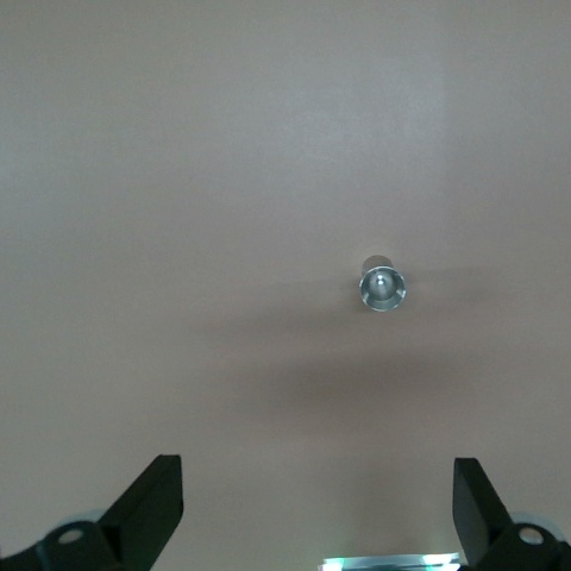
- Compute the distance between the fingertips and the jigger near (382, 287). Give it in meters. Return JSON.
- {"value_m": 0.369}
